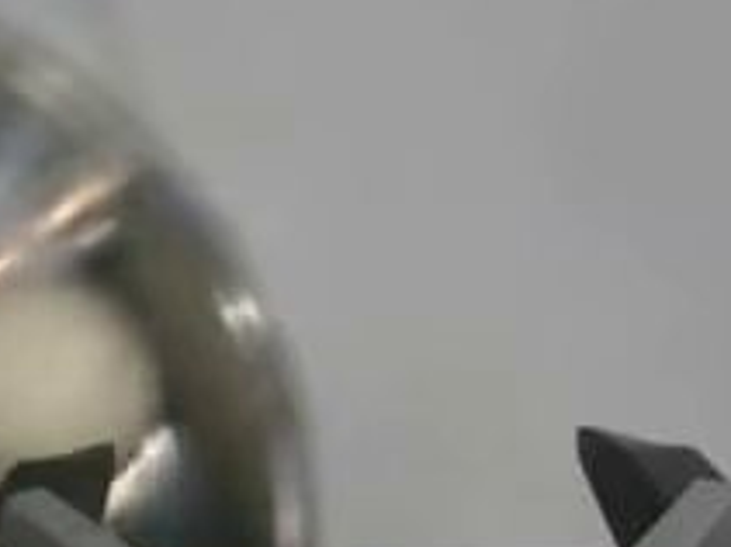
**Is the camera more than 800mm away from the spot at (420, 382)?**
No

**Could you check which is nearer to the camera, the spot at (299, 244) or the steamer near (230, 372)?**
The steamer near (230, 372)

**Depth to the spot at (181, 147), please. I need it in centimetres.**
Around 72.5cm

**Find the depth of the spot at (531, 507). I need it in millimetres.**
Around 537mm

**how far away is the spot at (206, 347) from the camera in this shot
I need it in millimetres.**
Around 400mm

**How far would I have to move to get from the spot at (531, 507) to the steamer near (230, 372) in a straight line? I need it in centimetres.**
Around 20.3cm

